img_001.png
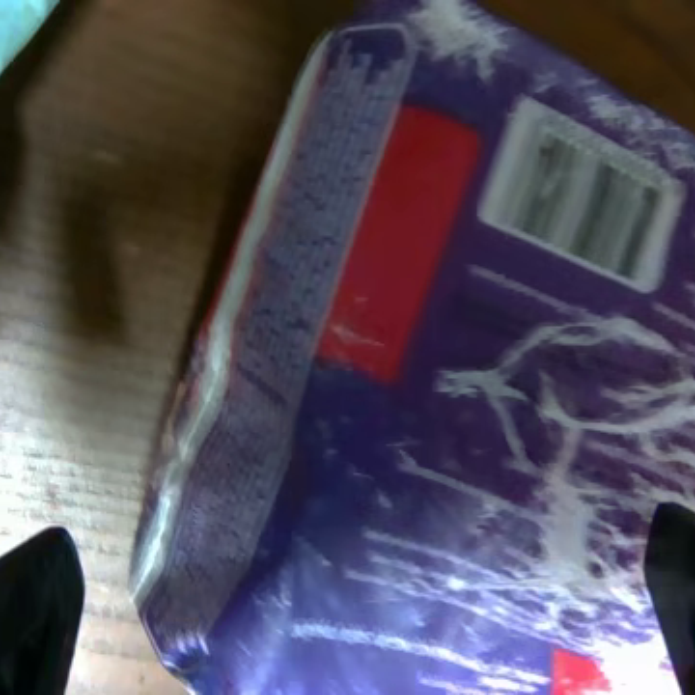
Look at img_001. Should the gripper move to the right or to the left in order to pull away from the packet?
left

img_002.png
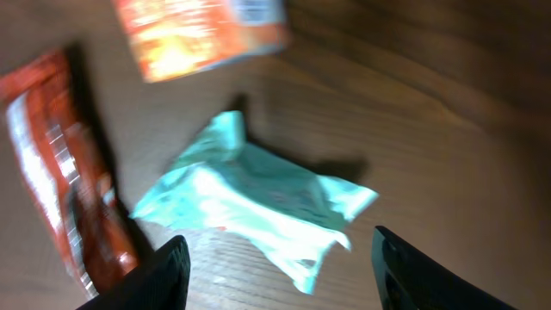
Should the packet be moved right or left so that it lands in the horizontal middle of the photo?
right

